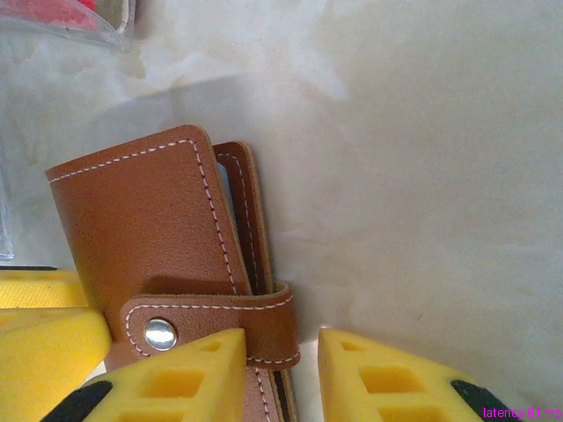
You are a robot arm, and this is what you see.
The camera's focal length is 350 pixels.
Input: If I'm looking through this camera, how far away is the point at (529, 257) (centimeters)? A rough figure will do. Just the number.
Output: 7
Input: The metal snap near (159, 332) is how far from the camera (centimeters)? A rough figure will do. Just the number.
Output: 9
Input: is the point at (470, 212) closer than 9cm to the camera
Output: yes
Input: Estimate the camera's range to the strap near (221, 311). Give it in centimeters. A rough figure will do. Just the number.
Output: 9
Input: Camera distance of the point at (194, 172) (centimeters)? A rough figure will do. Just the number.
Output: 9
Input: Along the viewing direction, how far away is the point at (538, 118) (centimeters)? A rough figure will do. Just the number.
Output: 6
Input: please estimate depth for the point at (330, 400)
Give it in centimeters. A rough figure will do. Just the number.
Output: 8
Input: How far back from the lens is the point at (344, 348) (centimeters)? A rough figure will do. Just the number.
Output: 8
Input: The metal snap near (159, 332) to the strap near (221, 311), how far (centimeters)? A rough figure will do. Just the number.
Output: 2
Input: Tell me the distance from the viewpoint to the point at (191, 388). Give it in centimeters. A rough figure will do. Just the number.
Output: 7
